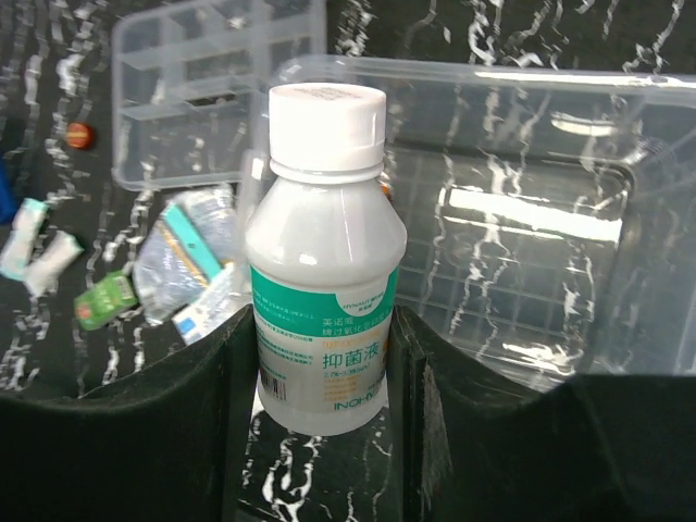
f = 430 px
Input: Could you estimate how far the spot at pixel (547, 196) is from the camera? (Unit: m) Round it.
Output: 0.29 metres.
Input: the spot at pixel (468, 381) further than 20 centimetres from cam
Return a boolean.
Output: False
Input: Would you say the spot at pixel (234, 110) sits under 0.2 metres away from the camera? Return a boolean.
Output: False
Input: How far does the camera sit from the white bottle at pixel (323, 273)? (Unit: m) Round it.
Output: 0.10 metres.
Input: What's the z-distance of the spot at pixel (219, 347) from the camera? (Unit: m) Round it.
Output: 0.10 metres.
